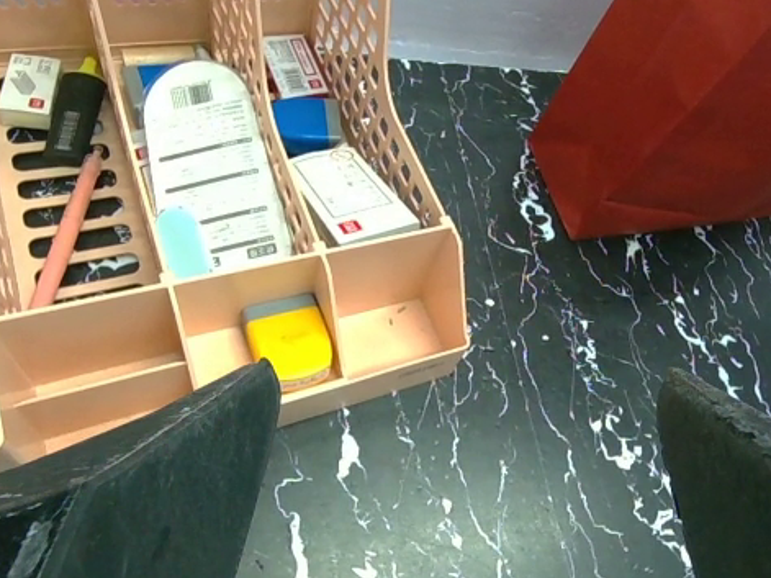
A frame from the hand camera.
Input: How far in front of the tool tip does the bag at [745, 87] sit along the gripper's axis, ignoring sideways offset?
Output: 26.2 cm
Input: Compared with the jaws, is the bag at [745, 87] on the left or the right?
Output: Right
